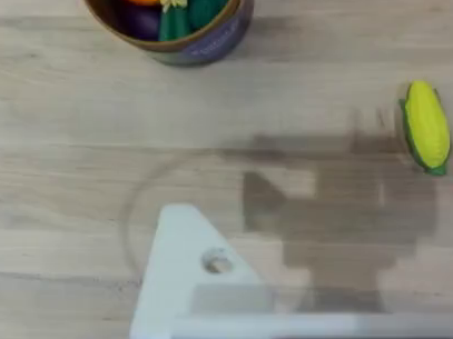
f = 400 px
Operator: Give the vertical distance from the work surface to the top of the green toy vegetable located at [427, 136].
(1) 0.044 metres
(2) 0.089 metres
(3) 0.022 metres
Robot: (1) 0.044 metres
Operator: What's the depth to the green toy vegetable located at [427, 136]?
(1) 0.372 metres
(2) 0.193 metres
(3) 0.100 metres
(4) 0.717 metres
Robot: (1) 0.372 metres
